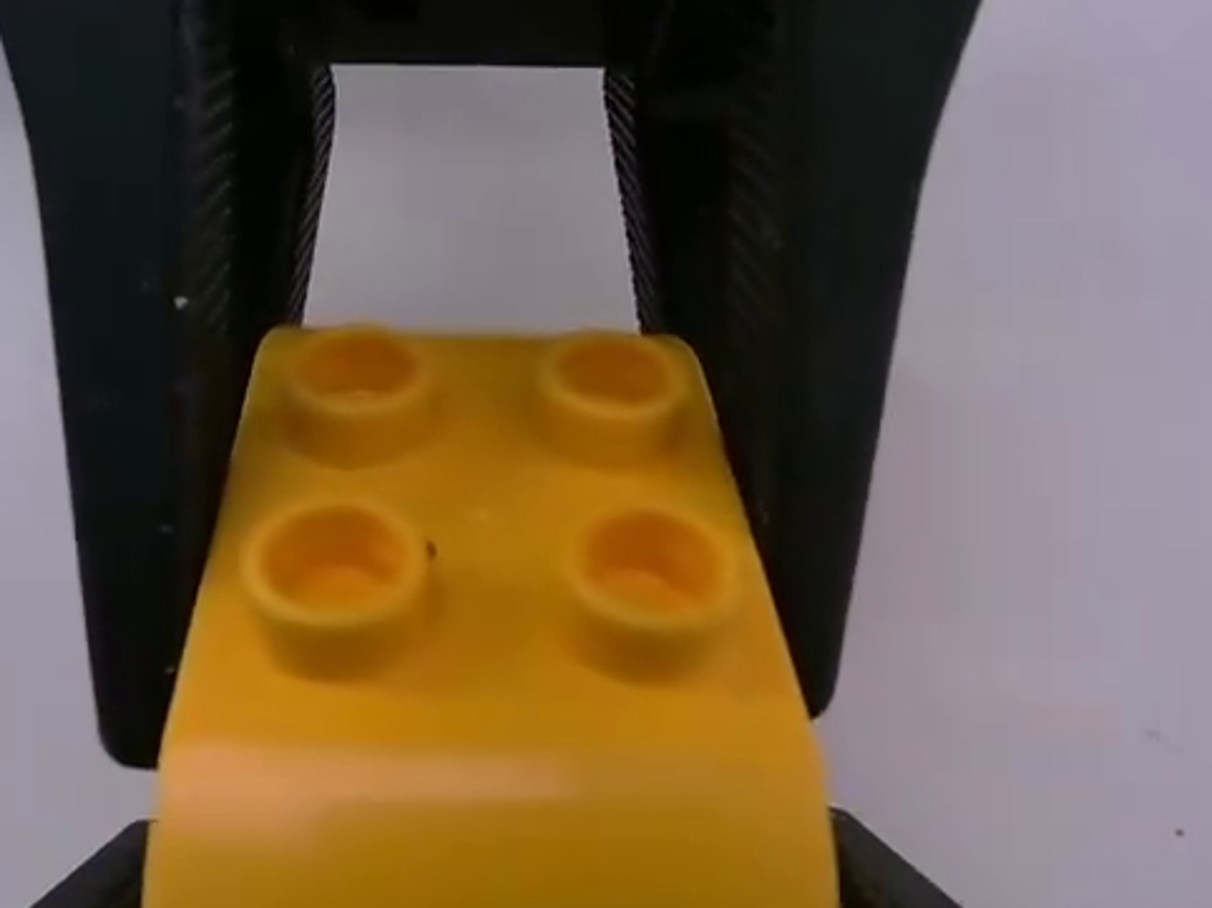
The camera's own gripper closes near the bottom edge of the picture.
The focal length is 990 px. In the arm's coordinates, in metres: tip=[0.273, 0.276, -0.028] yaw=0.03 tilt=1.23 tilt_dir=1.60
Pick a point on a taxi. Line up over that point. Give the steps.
Taxi: pixel (491, 677)
Going straight down, the gripper lands at: (488, 873)
Gap right in the image ≈ 0.001 m
Gap up in the image ≈ -0.011 m, ignoring height (the point only appears above the landing spot because of the viewpoint)
Image right, in the arm's axes = (cos(yaw), sin(yaw)) = (cos(0.03), sin(0.03)) = (1.000, 0.030)
Image up, in the arm's axes = (-sin(yaw), cos(yaw)) = (-0.030, 1.000)
Move = gap right × image right + gap up × image up = 0.001 × (1.000, 0.030) + (-0.011) × (-0.030, 1.000) = (0.001, -0.011) m
Target = tip + move = (0.273, 0.276) + (0.001, -0.011) = (0.274, 0.265) m
Distance to move = √(0.001² + (-0.011)²) = 0.011 m
Already lined up (within 0.02 m)? 0.011 < 0.02, so yes
